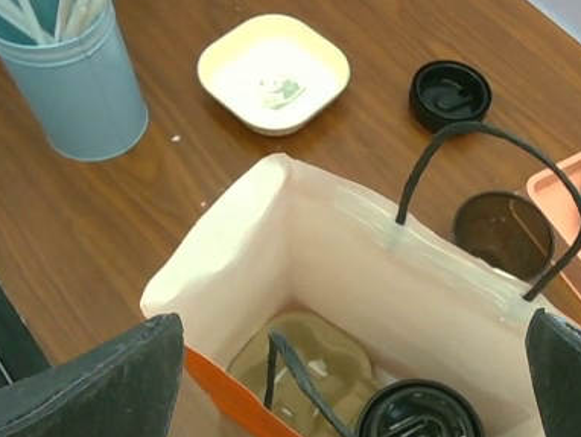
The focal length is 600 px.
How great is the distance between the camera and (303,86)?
27.21 inches

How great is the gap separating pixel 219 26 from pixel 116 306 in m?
0.366

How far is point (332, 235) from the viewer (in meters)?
0.368

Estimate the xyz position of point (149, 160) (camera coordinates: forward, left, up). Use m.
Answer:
(0.648, 0.145, 0.059)

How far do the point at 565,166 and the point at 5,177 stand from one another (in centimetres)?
57.2

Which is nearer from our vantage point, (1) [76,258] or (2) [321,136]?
(1) [76,258]

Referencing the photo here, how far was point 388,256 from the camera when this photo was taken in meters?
0.344

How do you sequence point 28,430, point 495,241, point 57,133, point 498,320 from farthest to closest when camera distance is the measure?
point 57,133
point 495,241
point 498,320
point 28,430

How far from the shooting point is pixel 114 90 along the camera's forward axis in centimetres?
59.3

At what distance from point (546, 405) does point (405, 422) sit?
0.919 ft

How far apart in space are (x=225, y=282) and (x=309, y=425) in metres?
0.226

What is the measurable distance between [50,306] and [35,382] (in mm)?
500

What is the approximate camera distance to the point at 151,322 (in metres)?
0.139

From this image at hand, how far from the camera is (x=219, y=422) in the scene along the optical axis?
0.511m

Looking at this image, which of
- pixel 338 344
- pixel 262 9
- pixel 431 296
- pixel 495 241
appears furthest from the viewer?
pixel 262 9

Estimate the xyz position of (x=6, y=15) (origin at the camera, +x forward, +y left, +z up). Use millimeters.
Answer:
(554, 243, 174)

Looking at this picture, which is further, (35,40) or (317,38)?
(317,38)

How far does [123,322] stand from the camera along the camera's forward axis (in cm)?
55.9

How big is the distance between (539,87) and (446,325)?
44.5cm

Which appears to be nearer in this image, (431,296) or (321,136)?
(431,296)

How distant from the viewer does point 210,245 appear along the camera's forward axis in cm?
31.0

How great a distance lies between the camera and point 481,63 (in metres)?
0.715

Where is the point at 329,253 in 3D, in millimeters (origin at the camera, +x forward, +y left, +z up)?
(393, -26, -23)
